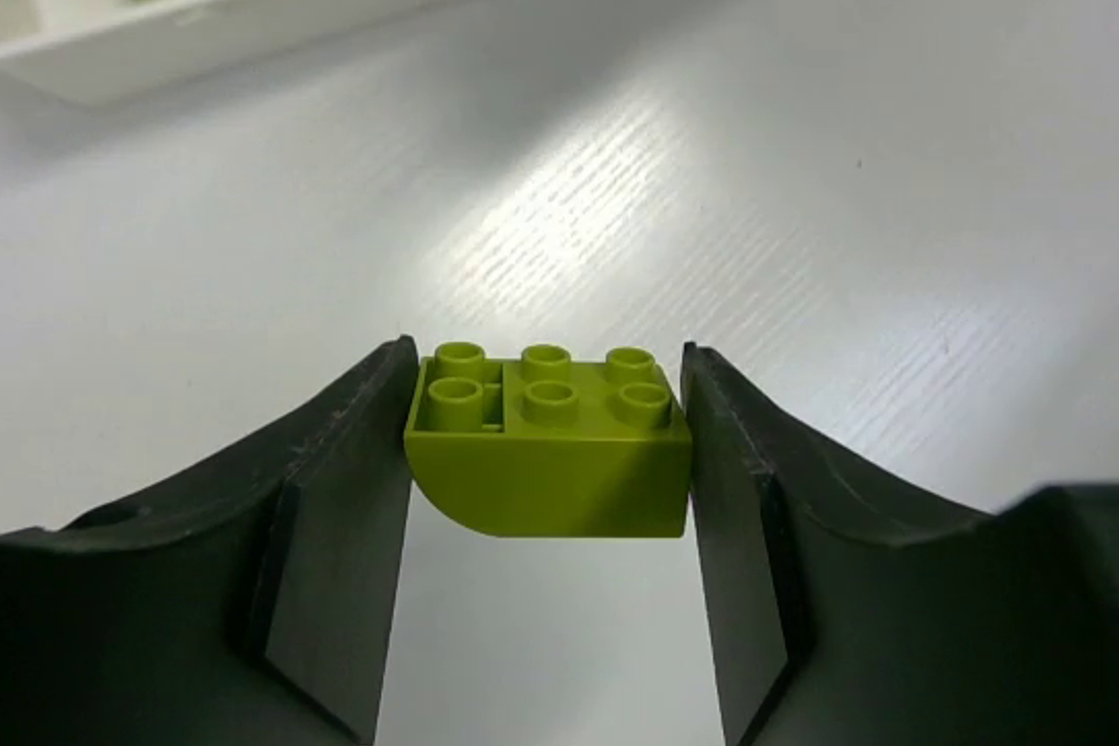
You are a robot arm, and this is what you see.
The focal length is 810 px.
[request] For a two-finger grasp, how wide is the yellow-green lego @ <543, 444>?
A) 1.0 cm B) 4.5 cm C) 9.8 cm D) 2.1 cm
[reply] B
